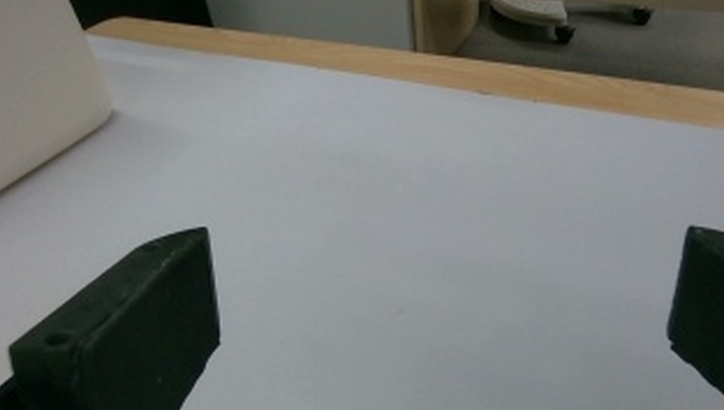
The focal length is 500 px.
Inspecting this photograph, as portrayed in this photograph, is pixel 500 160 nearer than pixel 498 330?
No

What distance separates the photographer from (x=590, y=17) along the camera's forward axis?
193.0 cm

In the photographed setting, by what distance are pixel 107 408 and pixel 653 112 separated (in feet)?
1.41

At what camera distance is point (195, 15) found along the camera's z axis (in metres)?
1.52

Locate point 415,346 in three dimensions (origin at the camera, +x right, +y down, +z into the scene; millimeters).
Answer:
(25, 67, 235)

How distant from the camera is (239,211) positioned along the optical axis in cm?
33.0

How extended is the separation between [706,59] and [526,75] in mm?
1551

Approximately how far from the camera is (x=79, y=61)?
1.316 feet

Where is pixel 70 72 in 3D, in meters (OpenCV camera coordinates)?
(-0.218, -0.099, 0.396)

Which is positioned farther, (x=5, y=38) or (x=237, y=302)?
(x=5, y=38)

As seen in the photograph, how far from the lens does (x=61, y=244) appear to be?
330 mm

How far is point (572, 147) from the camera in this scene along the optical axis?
0.34 metres

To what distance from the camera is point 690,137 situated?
32.4 centimetres

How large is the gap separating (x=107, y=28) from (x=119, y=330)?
72.6cm

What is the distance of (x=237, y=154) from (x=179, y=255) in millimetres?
312

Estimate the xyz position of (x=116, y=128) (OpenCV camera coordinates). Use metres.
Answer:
(-0.204, -0.064, 0.436)

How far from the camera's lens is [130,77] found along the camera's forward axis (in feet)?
1.68

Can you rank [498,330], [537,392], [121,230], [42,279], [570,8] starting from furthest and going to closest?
[570,8] → [121,230] → [42,279] → [498,330] → [537,392]

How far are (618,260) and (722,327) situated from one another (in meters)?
0.20

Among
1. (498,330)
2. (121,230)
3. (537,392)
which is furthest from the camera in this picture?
(121,230)

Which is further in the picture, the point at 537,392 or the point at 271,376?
the point at 271,376

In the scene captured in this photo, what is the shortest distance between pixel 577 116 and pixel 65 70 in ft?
1.25

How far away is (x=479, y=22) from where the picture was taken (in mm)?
2013
